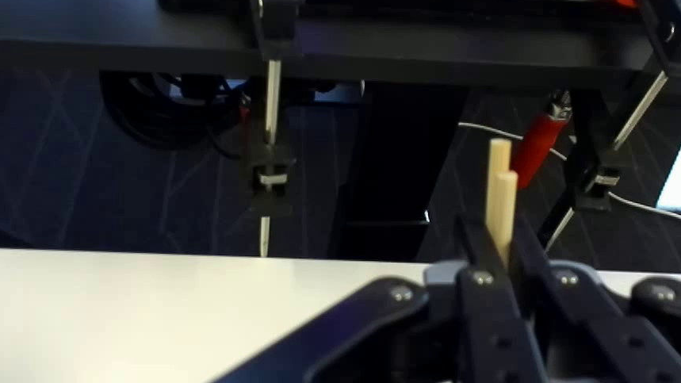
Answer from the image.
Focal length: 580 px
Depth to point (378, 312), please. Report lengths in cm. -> It's 11 centimetres away.
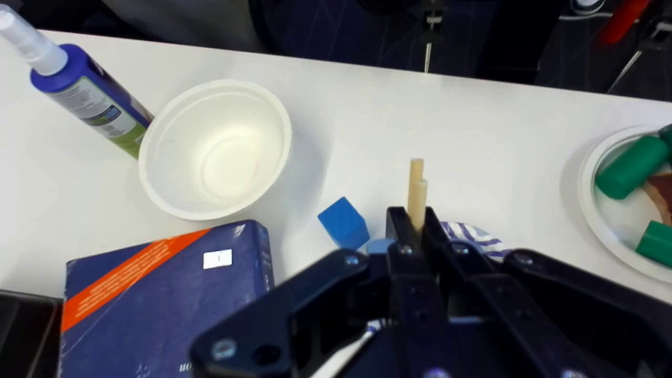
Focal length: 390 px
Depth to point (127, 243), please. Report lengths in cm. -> It's 41 centimetres away.
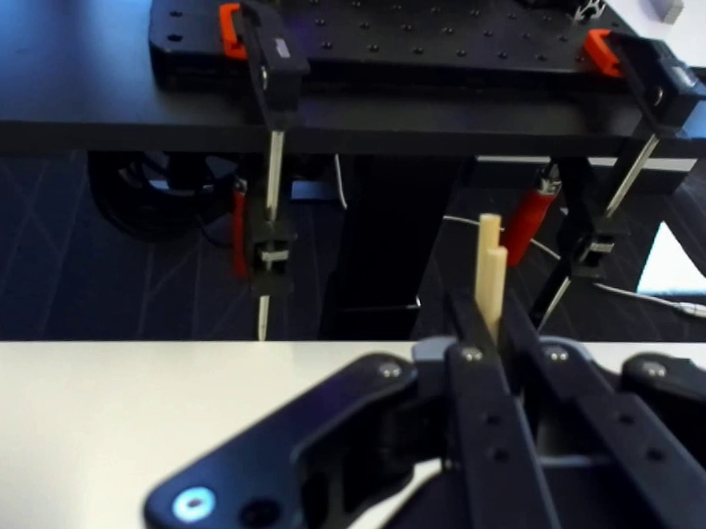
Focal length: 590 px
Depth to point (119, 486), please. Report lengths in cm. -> It's 29 centimetres away.
